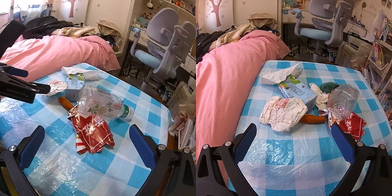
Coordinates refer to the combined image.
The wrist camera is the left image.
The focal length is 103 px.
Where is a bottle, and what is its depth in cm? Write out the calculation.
Location: (103, 106)
Opposite edges: (103, 118), (110, 93)
Apparent size = √((110 - 103)² + (118 - 93)²) = 26 px
Physical size ≈ 6.4 cm
Depth = focal length × physical size / apparent size = 103 × 6.4 / 26 = 25.4 cm
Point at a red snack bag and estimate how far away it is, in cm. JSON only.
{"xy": [95, 134], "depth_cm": 22.4}
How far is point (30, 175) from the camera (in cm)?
13.2
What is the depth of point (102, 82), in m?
0.427
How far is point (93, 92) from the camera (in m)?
0.250
